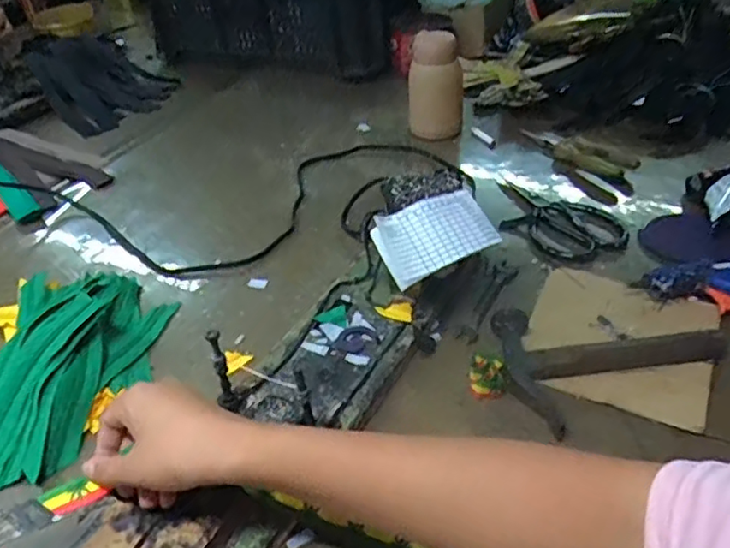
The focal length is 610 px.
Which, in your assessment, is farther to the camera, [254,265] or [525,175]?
[525,175]

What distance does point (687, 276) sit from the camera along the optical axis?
56.7 centimetres

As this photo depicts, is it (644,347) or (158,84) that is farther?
(158,84)

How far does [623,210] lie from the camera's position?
0.688 m

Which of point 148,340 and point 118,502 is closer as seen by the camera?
point 118,502

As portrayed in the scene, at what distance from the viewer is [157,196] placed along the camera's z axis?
32.39 inches

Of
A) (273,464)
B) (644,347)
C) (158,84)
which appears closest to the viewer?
(273,464)

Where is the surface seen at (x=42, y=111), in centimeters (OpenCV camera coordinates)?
(-58.3, -29.3, 110.4)

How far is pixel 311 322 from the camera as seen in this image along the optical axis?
562 mm

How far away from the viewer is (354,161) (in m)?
0.854

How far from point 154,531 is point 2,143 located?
862 mm

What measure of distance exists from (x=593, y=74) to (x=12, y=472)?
90.4 cm

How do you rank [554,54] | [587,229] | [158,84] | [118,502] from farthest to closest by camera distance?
[158,84] > [554,54] > [587,229] > [118,502]

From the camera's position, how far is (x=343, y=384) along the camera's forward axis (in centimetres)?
50.6

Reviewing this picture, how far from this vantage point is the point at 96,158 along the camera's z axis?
3.053 ft

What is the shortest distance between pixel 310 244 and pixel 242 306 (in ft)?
0.412

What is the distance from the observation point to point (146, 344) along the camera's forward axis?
0.585m

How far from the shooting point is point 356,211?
28.13 inches

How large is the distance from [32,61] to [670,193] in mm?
1114

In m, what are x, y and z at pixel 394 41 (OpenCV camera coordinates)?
(0.052, -0.401, 1.054)

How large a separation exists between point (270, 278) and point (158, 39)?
866mm

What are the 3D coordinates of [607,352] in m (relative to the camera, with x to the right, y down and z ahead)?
(0.203, 0.066, 0.513)

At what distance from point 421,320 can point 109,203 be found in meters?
0.498
